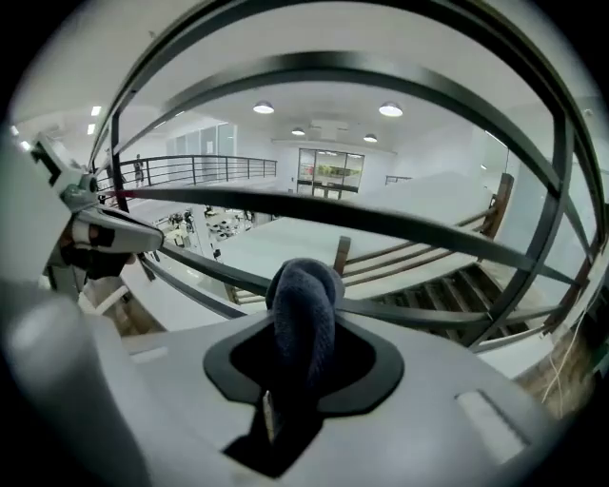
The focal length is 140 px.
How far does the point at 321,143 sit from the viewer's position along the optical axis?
20.521 feet

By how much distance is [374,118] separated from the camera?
4.195 meters

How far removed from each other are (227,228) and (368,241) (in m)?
4.955

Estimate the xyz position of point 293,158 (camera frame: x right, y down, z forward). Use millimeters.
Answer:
(-723, -4347, 7207)

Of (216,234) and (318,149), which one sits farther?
(318,149)

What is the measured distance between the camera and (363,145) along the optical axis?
19.707ft

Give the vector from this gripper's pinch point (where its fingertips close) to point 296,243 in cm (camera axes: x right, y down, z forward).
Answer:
(-13.7, 2.6, 187.0)

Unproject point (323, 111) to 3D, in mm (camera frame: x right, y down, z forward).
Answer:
(646, -5065, 4635)

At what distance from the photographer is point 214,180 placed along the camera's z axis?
431.2cm

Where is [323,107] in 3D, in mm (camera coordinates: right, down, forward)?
(611, -4968, 4297)

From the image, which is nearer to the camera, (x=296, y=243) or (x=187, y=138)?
(x=296, y=243)

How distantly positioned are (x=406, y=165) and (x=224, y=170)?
21.774ft

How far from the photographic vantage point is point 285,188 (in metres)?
7.976

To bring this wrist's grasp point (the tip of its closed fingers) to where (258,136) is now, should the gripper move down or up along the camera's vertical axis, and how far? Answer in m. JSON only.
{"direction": "up", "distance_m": 4.530}

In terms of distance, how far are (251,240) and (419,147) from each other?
5.298 m

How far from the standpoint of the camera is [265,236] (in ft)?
6.822

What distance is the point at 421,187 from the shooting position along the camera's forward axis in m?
1.275

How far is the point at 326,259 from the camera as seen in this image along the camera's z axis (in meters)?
1.929

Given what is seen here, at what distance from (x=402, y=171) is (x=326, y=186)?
3905 mm

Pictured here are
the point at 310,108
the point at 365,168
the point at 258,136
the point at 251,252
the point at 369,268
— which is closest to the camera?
the point at 369,268

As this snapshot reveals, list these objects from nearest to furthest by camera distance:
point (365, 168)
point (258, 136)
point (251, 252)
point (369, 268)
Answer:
point (369, 268)
point (251, 252)
point (258, 136)
point (365, 168)

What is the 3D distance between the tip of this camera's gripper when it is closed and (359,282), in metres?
2.009

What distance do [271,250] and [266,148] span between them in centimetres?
644.4

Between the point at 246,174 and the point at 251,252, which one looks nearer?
the point at 251,252

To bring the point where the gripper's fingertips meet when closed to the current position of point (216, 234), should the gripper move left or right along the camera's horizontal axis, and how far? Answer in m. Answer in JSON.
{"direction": "left", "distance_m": 3.162}

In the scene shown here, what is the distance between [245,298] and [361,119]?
7137 mm

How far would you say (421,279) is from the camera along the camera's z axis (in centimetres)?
160.1
